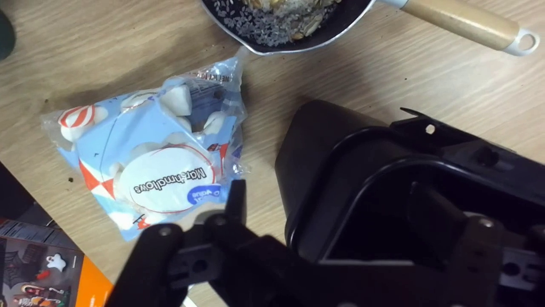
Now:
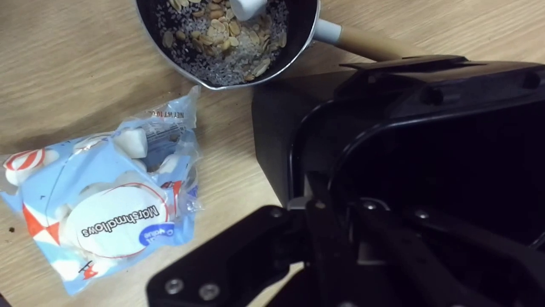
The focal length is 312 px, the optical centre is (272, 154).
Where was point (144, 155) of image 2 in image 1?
[188, 113]
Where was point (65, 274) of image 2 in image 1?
[121, 224]
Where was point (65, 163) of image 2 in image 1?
[114, 121]
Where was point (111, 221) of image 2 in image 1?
[161, 180]
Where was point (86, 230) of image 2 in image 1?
[138, 187]
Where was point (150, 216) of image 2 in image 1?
[197, 178]
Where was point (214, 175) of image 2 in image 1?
[258, 133]
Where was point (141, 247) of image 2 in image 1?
[189, 205]
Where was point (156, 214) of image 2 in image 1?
[204, 176]
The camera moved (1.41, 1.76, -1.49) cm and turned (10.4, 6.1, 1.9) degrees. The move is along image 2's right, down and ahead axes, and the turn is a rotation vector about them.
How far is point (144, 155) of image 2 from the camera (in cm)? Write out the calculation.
Same point in image 1: (188, 113)
Lens distortion: small
With the camera's turn undone = (188, 113) rotated by (-10.4, -6.1, -1.9) degrees = (151, 173)
Disparity in y = 173 − 155 = 18 px
Pixels from centre = 173 − 154 = 19 px
Depth = (focal length × move down − pixels from centre × move ahead) / disparity = (312 × 1.76 − 19 × (-1.49)) / 18 = (549.12 − (-28.31)) / 18 = 577.43 / 18 = 32.1 cm
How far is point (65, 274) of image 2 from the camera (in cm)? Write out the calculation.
Same point in image 1: (121, 224)
Lens distortion: small
With the camera's turn undone = (121, 224) rotated by (-10.4, -6.1, -1.9) degrees = (70, 300)
Disparity in y = 300 − 274 = 26 px
Pixels from centre = 300 − 154 = 146 px
Depth = (focal length × move down − pixels from centre × move ahead) / disparity = (312 × 1.76 − 146 × (-1.49)) / 26 = (549.12 − (-217.54)) / 26 = 766.66 / 26 = 29.5 cm
